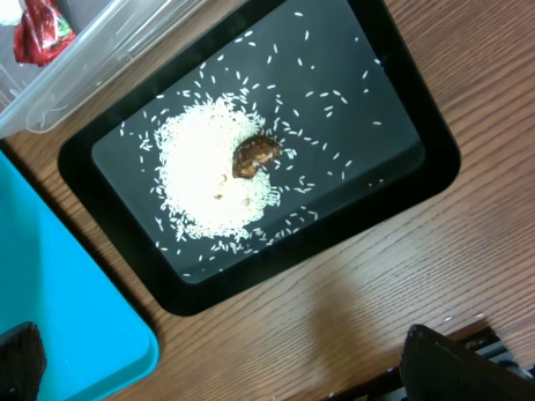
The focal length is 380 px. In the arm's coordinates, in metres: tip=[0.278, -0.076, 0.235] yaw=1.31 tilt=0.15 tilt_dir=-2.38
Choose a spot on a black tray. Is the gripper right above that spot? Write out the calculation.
Black tray: pixel (400, 148)
Where the gripper would land: (258, 157)
Gap right in the image ≈ 0.113 m
Gap up in the image ≈ 0.007 m
Image right, in the arm's axes = (cos(yaw), sin(yaw)) = (cos(1.31), sin(1.31)) = (0.258, 0.966)
Image up, in the arm's axes = (-sin(yaw), cos(yaw)) = (-0.966, 0.258)
Move = gap right × image right + gap up × image up = 0.113 × (0.258, 0.966) + 0.007 × (-0.966, 0.258) = (0.022, 0.111) m
Target = tip + move = (0.278, -0.076) + (0.022, 0.111) = (0.300, 0.035) m
Distance to move = √(0.022² + 0.111²) = 0.113 m
Lined up (within 0.02 m)? 0.113 ≥ 0.02, so no
